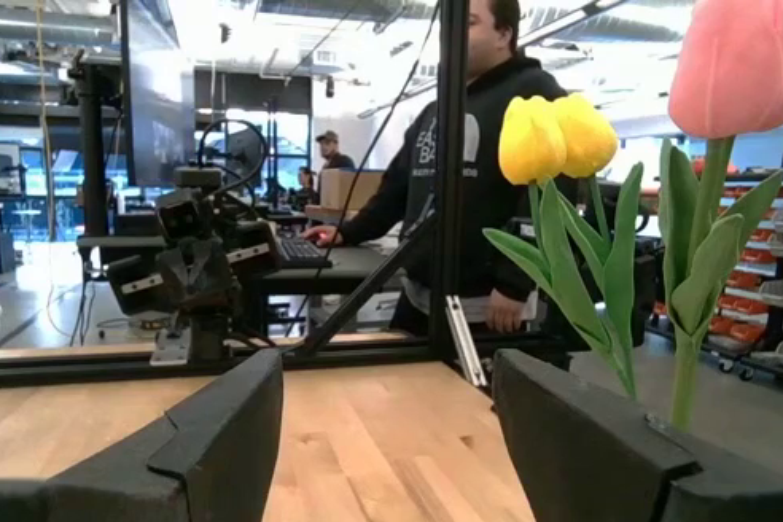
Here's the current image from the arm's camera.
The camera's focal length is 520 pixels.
Would the gripper still be short of the pink tulip @ (758, 45) after advancing 11 centimetres in the direction it points? Answer yes or no. No.
Would the gripper still be short of the thin green stem @ (591, 177) after advancing 40 centimetres in the direction it points? Answer yes or no. No.
Distance and direction, both horizontal and vertical, from the gripper's aim to the pink tulip @ (758, 45)? Answer in a sentence. 11.5 centimetres to the right and 7.3 centimetres up should do it.
Which direction, left or right, aligns the end effector with the thin green stem @ (591, 177)? Tell me briefly. Easy: right.
Am I supposed to move up or down in my camera frame to point at the thin green stem @ (591, 177)? Tell me briefly. Up, in its own frame.
